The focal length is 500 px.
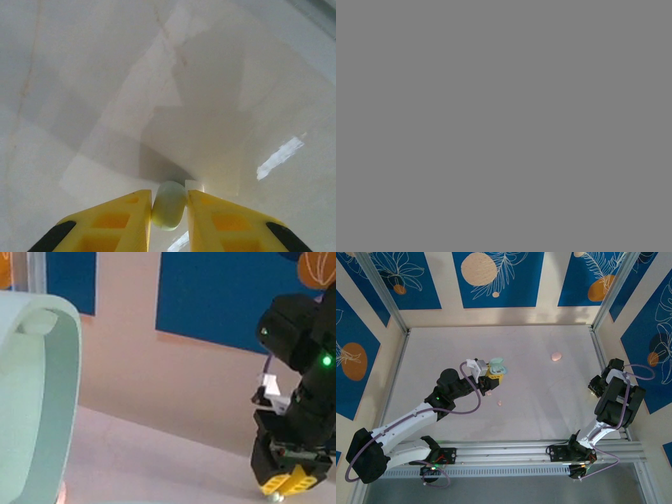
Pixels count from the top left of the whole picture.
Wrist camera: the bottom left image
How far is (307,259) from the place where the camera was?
661 millimetres

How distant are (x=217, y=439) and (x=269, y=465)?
26.0 centimetres

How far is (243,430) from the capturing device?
78.2cm

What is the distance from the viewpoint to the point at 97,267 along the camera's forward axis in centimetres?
79.9

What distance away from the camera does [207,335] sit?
0.755 m

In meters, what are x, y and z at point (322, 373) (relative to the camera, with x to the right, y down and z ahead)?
(0.152, -0.004, 0.499)

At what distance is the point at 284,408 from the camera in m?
0.583

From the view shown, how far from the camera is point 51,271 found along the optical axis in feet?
2.751

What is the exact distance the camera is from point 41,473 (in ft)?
0.455

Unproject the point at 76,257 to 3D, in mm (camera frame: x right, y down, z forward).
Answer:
(-146, -191, 809)

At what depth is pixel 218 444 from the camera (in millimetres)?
812

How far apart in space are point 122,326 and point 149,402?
13.4cm

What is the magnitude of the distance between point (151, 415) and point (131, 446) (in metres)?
0.145

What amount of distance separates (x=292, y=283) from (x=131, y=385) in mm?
312

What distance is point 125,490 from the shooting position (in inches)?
23.93

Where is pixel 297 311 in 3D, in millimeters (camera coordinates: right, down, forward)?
(134, -69, 530)
